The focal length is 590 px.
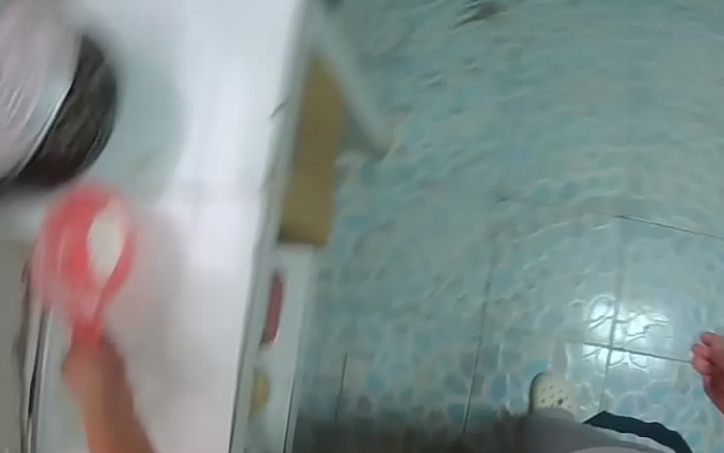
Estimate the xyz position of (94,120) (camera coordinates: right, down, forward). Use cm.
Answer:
(-30.1, -13.2, 61.5)

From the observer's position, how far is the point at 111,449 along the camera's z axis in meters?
0.423

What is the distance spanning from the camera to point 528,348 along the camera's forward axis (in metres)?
1.251

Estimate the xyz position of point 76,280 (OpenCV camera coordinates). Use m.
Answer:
(-0.338, 0.053, 0.633)

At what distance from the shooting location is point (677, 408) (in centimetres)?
112.4

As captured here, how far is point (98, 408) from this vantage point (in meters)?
0.455

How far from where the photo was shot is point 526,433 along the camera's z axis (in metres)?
1.184

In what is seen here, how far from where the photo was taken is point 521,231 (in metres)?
1.306

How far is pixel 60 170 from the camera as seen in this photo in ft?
1.957

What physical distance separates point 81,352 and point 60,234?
7.07 inches

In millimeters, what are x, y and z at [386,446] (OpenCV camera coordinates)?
(58, 502, 1274)

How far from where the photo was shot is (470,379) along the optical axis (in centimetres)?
127.0

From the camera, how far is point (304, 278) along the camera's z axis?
37.64 inches
